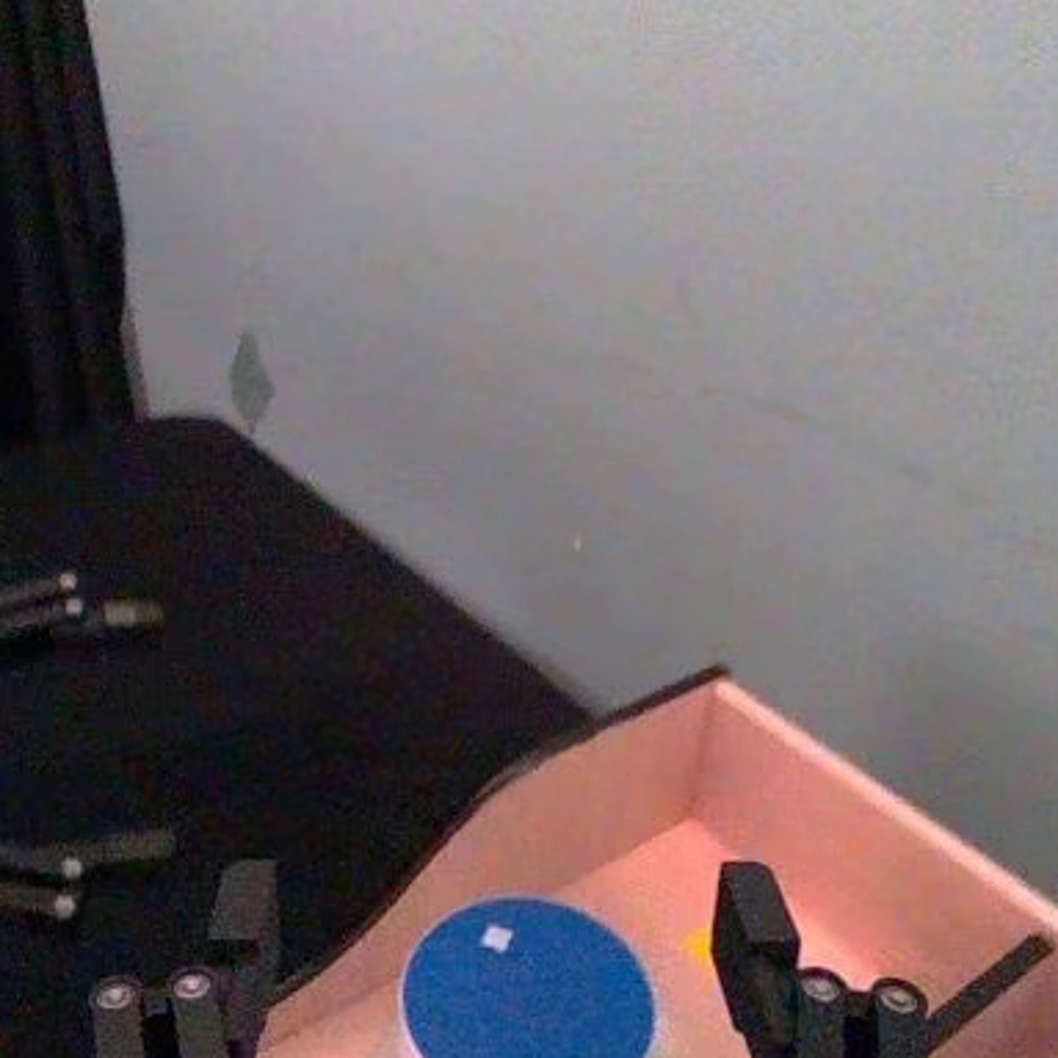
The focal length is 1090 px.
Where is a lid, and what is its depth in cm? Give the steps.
Position in the image: (526, 1012)
Opposite edges: (404, 1004), (656, 1004)
Apparent size = 656 - 404 = 252 px
Actual size: about 5.1 cm
Depth = focal length * actual size / apparent size = 1090 * 5.1 / 252 = 22.1 cm
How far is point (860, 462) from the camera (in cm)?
36.5
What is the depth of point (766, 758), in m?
0.308
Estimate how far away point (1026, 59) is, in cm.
28.4
